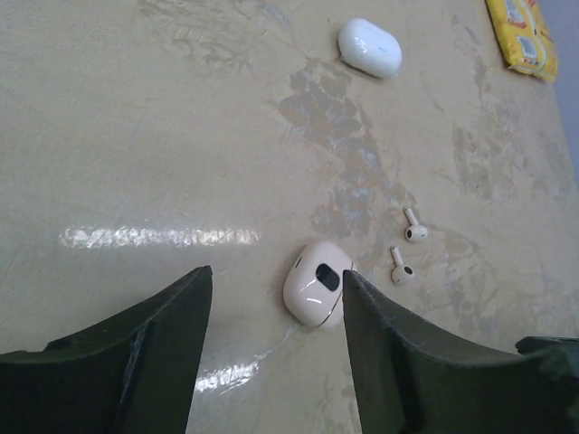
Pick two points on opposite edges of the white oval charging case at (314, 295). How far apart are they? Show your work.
Actual span ≈ 5.3 cm
Edges: (307, 325), (328, 241)
Span in pixels = √((328 − 307)² + (325 − 241)²) = 87 px
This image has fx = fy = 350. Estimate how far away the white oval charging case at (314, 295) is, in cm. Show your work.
Depth = focal length × actual span ÷ span in pixels = 350 × 5.3 ÷ 87 = 21.3 cm
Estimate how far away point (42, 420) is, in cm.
5.2
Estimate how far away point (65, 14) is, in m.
0.178
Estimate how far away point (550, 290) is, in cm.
45.9
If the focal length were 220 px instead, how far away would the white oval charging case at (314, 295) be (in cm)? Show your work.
Depth = focal length × actual span ÷ span in pixels = 220 × 5.3 ÷ 87 = 13.4 cm
